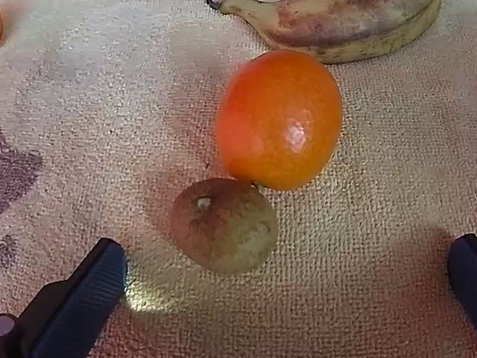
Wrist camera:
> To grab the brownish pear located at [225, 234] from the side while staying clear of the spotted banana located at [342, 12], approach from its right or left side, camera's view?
left
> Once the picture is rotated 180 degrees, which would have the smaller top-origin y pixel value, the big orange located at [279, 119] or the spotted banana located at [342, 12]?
the big orange
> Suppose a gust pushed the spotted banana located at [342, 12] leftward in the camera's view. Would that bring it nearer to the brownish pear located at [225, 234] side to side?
yes
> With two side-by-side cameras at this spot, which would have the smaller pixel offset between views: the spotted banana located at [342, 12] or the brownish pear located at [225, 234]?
the spotted banana
